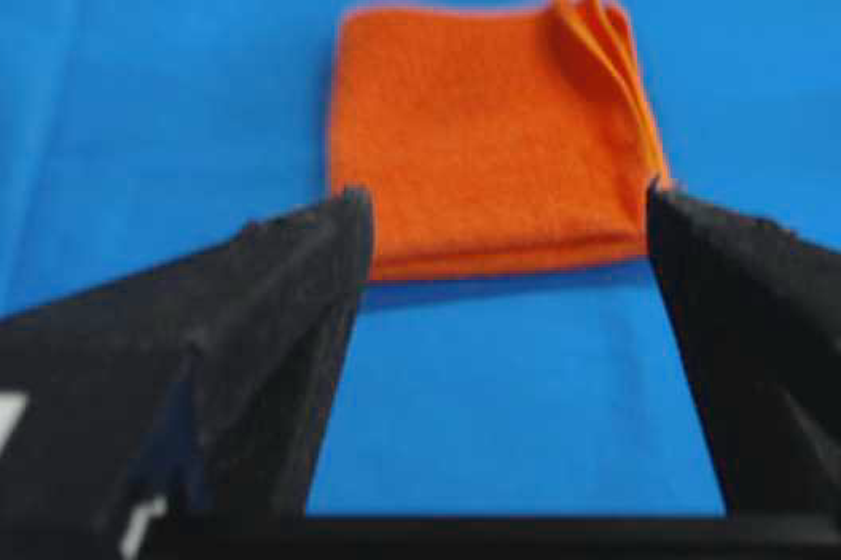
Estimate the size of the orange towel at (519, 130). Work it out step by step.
True size ≈ 14.4 cm
Edge pixels: (330, 153), (651, 115)
Apparent size = √((651 - 330)² + (153 - 115)²) = 323 px
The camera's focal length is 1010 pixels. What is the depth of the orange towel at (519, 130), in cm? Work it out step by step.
Depth = focal length × true size / apparent size = 1010 × 14.4 / 323 = 45.0 cm
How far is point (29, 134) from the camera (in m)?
0.483
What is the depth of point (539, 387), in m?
0.387
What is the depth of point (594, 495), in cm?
35.9
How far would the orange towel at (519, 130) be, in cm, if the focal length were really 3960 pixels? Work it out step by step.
Depth = focal length × true size / apparent size = 3960 × 14.4 / 323 = 176.5 cm
